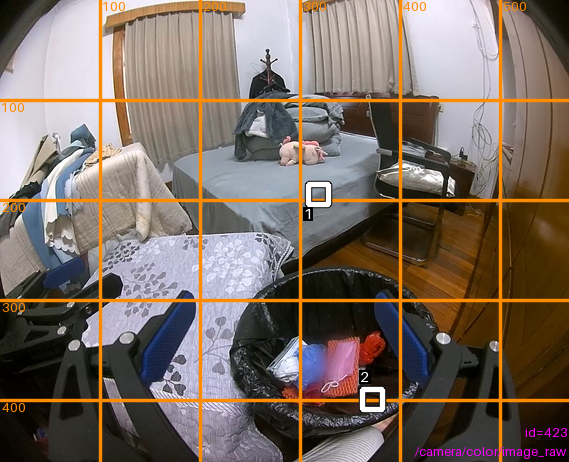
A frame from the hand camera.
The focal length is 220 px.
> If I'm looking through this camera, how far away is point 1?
103.6 cm
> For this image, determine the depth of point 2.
28.0 cm
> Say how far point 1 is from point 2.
89.6 cm
